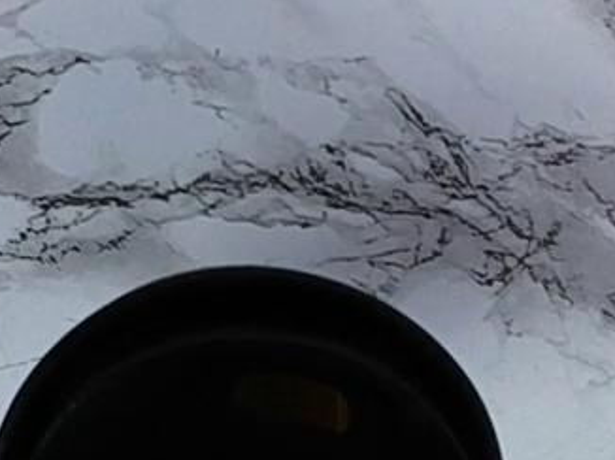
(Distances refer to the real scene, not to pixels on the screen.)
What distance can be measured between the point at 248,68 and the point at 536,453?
0.169m

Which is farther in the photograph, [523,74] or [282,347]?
[523,74]

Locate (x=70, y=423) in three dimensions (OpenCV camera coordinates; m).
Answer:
(-0.034, 0.029, 0.089)

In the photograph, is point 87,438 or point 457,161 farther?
point 457,161

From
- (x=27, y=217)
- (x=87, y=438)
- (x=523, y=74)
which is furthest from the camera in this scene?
(x=523, y=74)

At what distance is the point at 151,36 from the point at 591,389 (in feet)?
0.659

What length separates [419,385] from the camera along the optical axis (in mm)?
97

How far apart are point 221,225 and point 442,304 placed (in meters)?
0.078

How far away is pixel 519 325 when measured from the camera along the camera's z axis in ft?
0.717

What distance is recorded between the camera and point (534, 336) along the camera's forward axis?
0.219 m

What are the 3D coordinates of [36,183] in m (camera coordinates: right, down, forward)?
(-0.091, -0.016, 0.205)

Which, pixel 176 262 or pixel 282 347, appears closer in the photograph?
pixel 282 347

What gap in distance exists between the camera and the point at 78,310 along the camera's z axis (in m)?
0.203

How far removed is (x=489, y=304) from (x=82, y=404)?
160mm

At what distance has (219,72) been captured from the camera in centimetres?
21.5

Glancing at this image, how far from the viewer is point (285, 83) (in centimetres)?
21.7

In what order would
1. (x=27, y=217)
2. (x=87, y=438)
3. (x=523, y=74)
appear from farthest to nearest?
(x=523, y=74), (x=27, y=217), (x=87, y=438)

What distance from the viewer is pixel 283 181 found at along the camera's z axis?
21.4 centimetres

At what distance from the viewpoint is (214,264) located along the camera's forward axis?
209mm

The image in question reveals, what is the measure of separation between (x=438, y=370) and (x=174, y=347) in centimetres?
4.1

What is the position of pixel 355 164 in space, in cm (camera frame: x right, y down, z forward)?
(1.6, -2.2, 21.7)

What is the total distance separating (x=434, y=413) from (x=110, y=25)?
17.6cm

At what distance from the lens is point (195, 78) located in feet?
0.701
